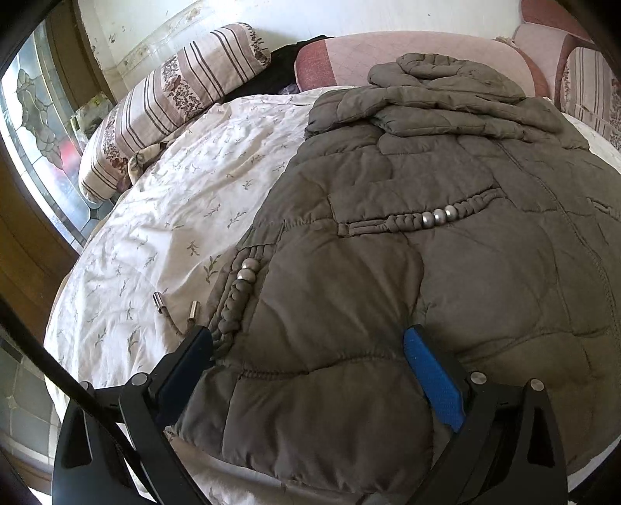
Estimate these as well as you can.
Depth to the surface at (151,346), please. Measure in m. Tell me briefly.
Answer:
About 0.143 meters from the camera.
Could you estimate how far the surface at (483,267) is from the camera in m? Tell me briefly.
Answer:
Roughly 0.102 meters.
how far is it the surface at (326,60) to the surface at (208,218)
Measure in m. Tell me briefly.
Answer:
About 0.545 meters.
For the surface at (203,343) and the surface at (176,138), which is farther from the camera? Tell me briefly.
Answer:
The surface at (176,138) is more distant.
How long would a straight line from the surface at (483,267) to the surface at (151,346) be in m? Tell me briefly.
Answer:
Around 0.224 meters.
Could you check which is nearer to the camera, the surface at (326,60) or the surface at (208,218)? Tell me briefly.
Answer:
Going with the surface at (208,218).
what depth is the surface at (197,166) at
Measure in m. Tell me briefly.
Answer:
0.419 meters or so.
